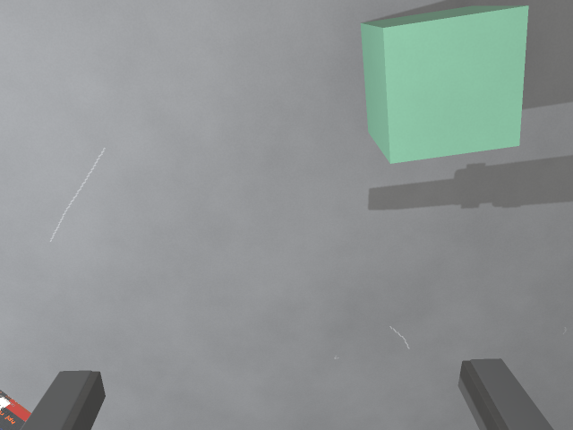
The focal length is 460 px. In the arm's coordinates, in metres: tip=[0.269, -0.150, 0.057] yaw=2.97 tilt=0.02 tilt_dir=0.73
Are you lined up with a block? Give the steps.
Block: pixel (445, 81)
Spot straight below the gripper: (281, 215)
Gap right in the picture ≈ 0.058 m
Gap up in the picture ≈ 0.073 m
Picture right, in the arm's axes = (cos(yaw), sin(yaw)) = (cos(2.97), sin(2.97)) = (-0.985, 0.171)
Picture up, in the arm's axes = (-sin(yaw), cos(yaw)) = (-0.171, -0.985)
Move = gap right · picture right + gap up · picture up = 0.058 · (-0.985, 0.171) + 0.073 · (-0.171, -0.985) = (-0.070, -0.062) m
New position = tip + move = (0.269, -0.150) + (-0.070, -0.062) = (0.199, -0.212) m
Length of the move = √((-0.070)² + (-0.062)²) = 0.094 m
Lined up (within 0.02 m)? 0.094 ≥ 0.02, so no
